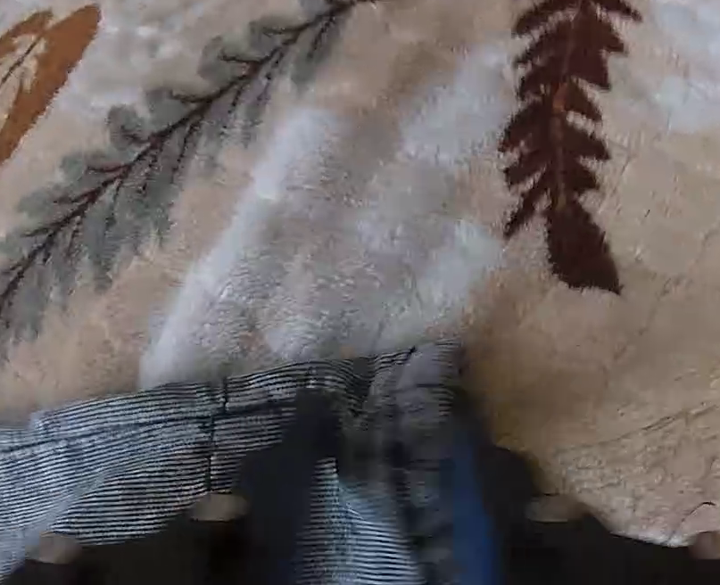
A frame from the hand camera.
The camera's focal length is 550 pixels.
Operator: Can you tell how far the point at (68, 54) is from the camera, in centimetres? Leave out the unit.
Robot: 19.8
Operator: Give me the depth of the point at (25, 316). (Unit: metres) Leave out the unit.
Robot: 0.161
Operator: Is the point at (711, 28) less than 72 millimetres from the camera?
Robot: No.
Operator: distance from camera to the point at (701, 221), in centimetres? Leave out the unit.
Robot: 12.3
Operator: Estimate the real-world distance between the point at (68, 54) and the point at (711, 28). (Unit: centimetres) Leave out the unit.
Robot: 25.1
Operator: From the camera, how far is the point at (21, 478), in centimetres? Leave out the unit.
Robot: 14.0
